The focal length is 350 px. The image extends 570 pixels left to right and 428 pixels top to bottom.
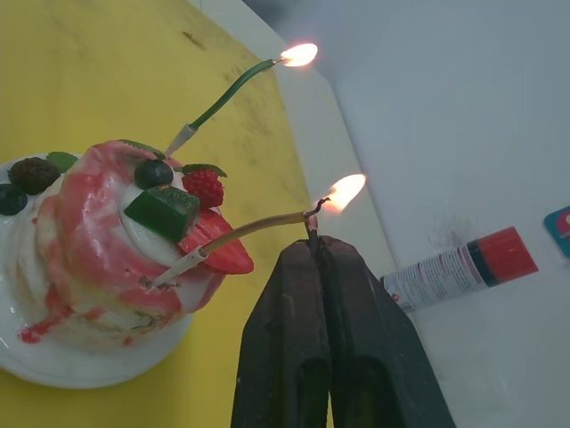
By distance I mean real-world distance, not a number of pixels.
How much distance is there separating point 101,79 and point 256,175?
17.1 cm

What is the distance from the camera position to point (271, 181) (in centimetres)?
39.7

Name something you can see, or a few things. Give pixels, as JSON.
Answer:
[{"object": "short dark match", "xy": [311, 226]}]

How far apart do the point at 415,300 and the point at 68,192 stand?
477 mm

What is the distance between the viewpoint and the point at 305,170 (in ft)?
1.599

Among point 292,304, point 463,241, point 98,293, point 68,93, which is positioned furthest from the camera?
point 463,241

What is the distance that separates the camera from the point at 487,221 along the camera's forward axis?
1.832ft

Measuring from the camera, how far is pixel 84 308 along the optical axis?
0.446ft

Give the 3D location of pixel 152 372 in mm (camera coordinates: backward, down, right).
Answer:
(-194, 89, -75)

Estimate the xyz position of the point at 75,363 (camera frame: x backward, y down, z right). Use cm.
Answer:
(-15.4, 6.7, -9.5)

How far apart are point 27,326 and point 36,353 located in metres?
0.012

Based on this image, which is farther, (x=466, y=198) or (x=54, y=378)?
(x=466, y=198)

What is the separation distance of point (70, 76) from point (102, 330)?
0.184m

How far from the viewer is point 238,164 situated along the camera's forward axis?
358 millimetres

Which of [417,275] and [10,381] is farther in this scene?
[417,275]

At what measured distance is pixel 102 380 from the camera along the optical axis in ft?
0.531

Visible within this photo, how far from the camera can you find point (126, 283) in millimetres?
132

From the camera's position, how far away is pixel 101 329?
0.488ft
